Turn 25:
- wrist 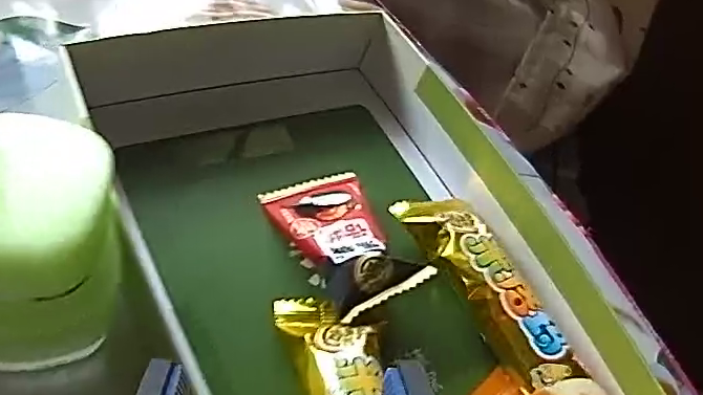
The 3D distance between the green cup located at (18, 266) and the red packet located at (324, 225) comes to 4.6 inches.
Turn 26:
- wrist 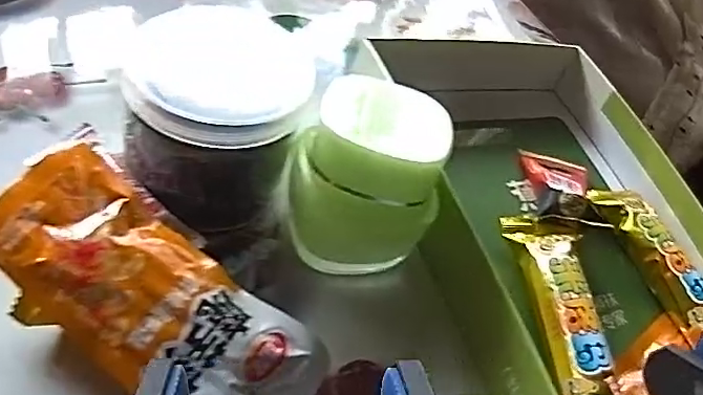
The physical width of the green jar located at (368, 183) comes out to 2.1 inches.
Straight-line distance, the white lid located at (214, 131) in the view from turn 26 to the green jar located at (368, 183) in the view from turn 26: 2.1 inches.
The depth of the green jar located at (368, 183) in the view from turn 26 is 8.5 inches.
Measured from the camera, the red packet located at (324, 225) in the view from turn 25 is 9.0 inches away.
